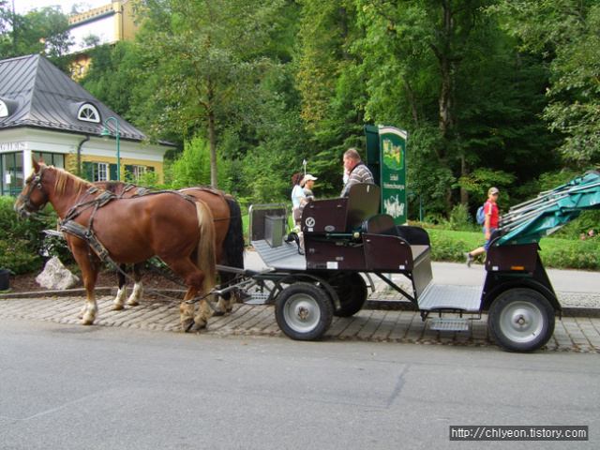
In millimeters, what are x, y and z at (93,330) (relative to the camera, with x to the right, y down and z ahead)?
(-2697, 1376, 7012)

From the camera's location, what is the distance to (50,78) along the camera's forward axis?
101 ft

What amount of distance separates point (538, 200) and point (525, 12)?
12875mm

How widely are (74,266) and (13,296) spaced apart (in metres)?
1.25

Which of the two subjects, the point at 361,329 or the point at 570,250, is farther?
the point at 570,250

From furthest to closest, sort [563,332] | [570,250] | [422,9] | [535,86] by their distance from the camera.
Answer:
1. [535,86]
2. [422,9]
3. [570,250]
4. [563,332]

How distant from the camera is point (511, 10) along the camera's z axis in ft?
56.4

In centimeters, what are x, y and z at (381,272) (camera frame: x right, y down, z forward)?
(94, 55, 624)

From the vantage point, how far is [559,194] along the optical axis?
18.8 feet

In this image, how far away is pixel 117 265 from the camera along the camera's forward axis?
24.3 feet

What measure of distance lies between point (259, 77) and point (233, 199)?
6.44 metres

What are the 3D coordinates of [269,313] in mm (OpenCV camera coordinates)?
(-465, 1352, 8203)

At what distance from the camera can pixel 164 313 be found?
802 cm

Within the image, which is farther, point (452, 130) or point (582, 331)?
point (452, 130)

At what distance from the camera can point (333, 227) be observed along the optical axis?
244 inches

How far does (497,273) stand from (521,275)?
25 cm

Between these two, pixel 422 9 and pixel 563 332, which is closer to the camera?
pixel 563 332

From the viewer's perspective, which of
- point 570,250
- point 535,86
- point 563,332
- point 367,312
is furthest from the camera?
point 535,86

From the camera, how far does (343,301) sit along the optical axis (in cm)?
761

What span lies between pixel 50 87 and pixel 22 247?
2323 centimetres

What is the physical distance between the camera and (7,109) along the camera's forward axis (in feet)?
89.8

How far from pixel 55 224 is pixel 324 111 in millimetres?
22912

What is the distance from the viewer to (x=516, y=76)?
27.3m
